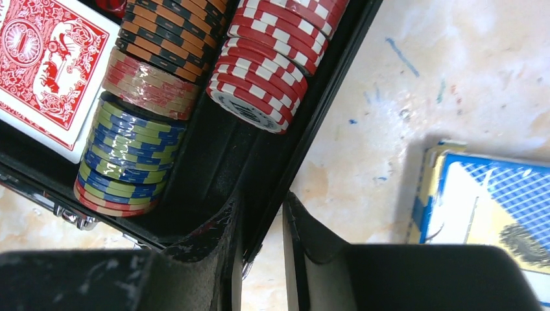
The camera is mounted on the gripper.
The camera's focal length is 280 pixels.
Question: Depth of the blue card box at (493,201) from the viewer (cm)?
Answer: 12.5

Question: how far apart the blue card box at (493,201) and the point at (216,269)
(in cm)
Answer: 12.6

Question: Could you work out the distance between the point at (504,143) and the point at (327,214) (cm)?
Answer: 9.5

